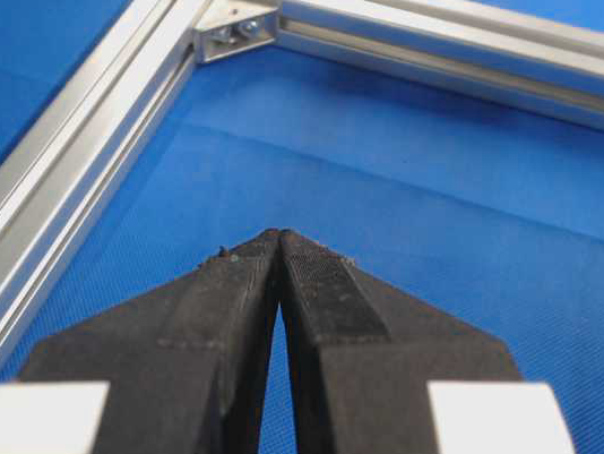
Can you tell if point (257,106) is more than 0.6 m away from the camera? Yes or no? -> no
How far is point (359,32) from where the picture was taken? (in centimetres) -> The camera is 32.2 cm from point (359,32).
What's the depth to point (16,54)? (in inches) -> Estimated at 12.8 in.
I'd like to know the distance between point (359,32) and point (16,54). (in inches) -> ~6.2 in
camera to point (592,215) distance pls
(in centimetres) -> Approximately 28.9 cm.
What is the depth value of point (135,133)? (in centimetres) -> Depth: 28.8 cm.
